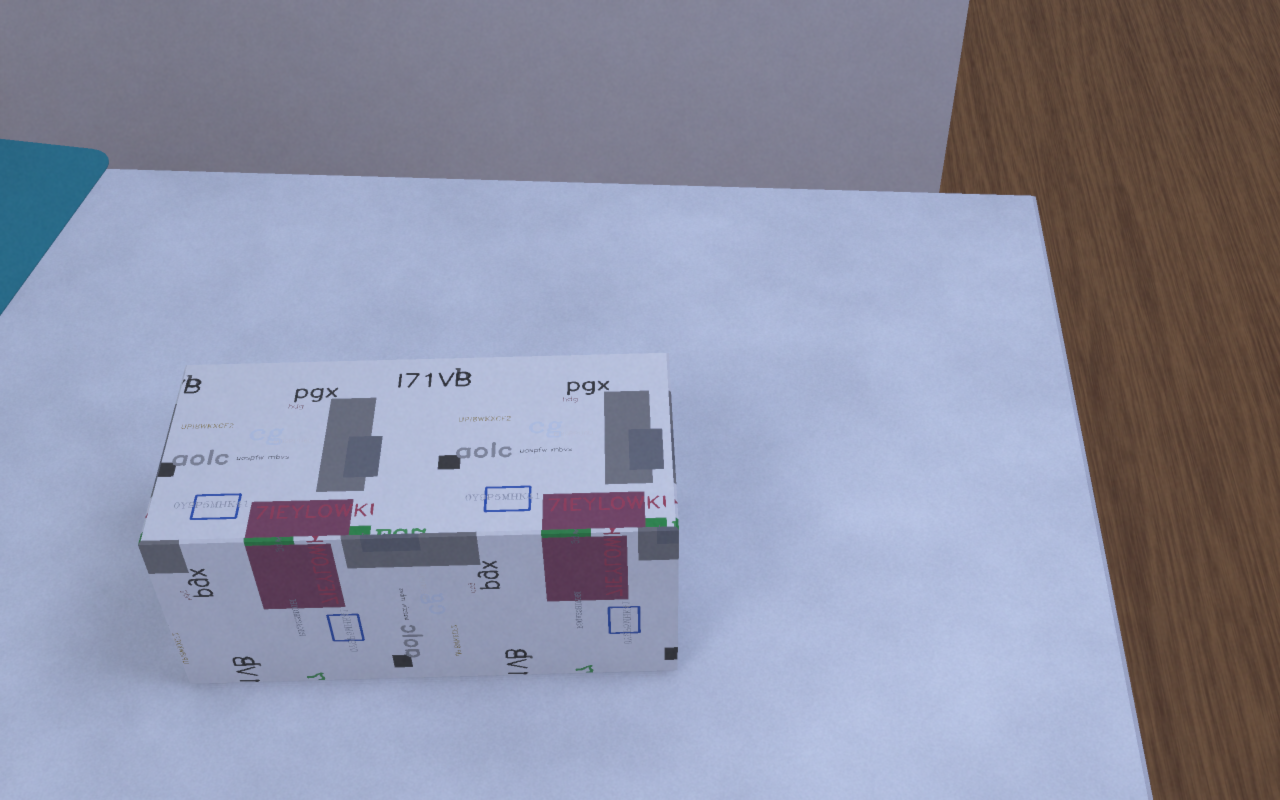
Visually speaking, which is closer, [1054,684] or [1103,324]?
[1054,684]

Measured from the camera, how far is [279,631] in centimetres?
43.6

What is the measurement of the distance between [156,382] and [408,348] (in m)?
0.089

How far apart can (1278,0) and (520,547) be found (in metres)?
2.189

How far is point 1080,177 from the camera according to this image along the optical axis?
1.969 meters

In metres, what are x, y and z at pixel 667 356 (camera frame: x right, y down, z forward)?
(0.008, -0.013, 0.456)

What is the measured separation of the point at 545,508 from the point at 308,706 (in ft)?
0.324

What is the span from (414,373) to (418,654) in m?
0.082

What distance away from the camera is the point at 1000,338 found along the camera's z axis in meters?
0.555

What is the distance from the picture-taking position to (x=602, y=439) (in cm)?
43.2

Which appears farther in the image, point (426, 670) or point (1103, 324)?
point (1103, 324)

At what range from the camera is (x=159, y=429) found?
0.528 meters

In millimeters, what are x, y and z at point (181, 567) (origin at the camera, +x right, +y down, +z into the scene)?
(-124, 45, 414)

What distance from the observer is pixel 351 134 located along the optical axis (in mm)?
969

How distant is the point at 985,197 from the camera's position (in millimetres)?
614

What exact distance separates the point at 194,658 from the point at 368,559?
7.0 cm

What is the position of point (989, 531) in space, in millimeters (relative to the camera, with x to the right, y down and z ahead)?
(112, 42, 491)

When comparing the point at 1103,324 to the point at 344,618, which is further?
the point at 1103,324

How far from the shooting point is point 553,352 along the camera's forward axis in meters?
0.553

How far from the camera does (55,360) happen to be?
1.813 ft

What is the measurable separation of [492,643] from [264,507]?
77 millimetres
